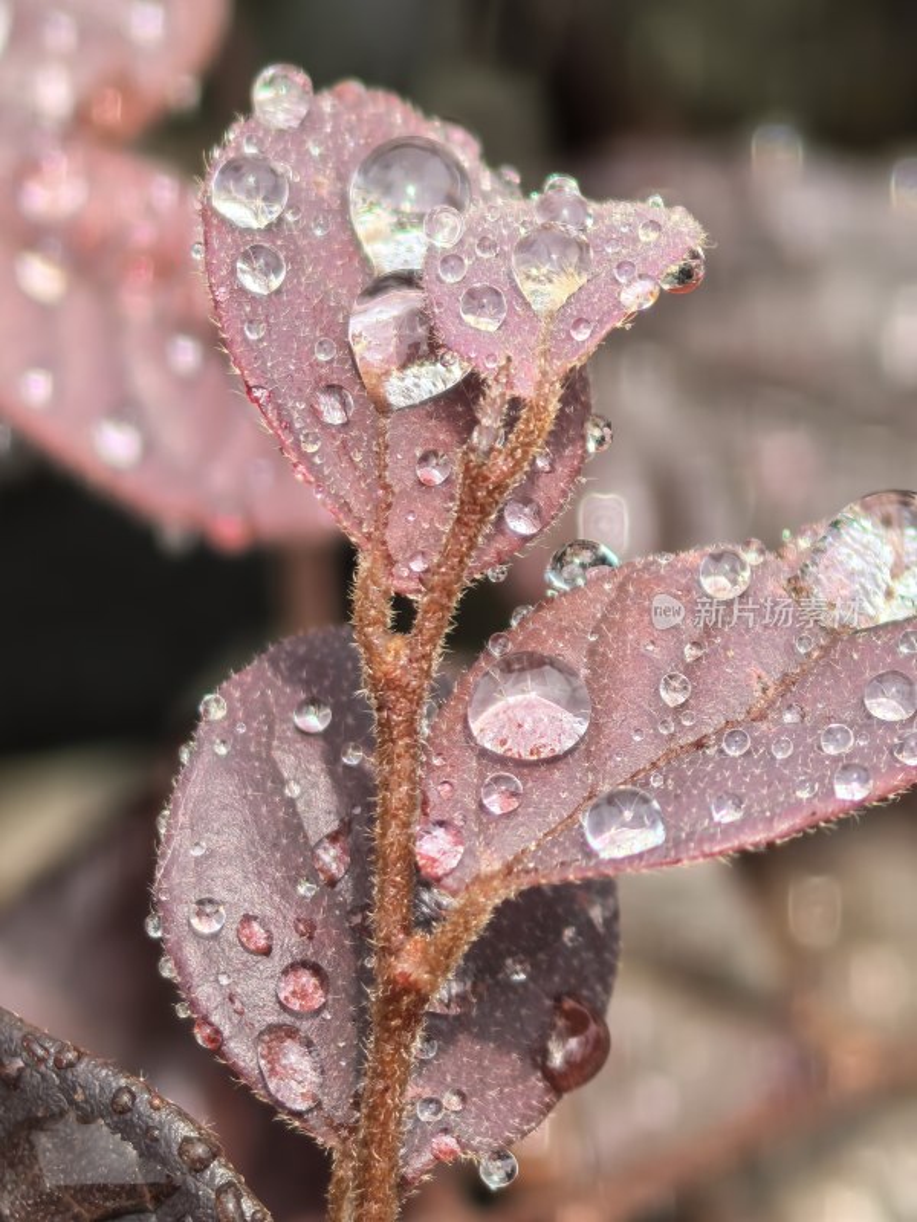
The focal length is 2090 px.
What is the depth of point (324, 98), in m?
0.070
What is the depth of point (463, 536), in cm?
6.1
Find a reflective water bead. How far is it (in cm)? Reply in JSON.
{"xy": [404, 199], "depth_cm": 6.7}
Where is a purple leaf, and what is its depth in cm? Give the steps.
Position in the image: (314, 923)
Edge pixels: (194, 744), (529, 1125)
Apparent span = sqrt((529 - 194)^2 + (1125 - 744)^2) = 507 px
Actual span: about 1.6 cm
Depth = focal length * actual span / apparent span = 2090 * 1.6 / 507 = 6.6 cm
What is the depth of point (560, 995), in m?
0.067
